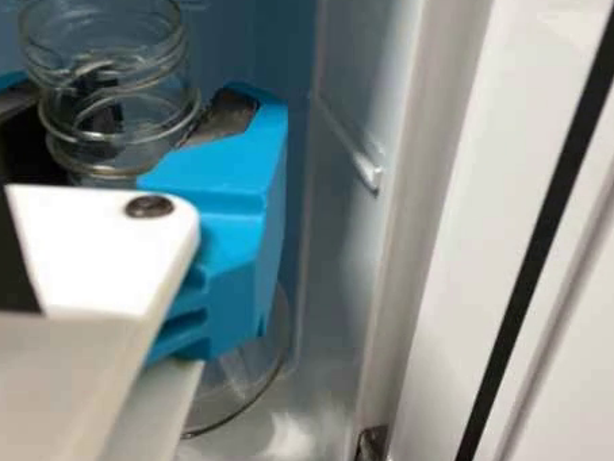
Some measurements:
Operator: Estimate how far from the lens the surface at (258,444) is.
Robot: 0.289 meters
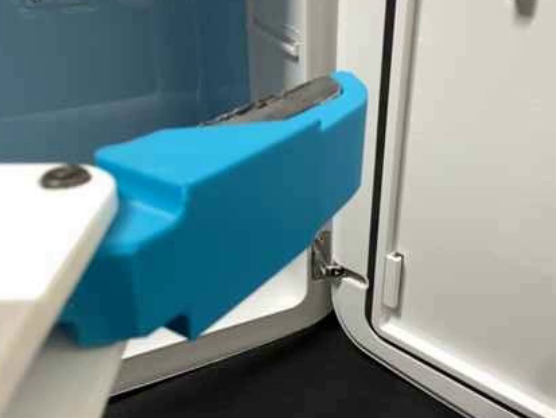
Operator: Estimate how far from the lens the surface at (144,126) is.
Robot: 0.476 meters
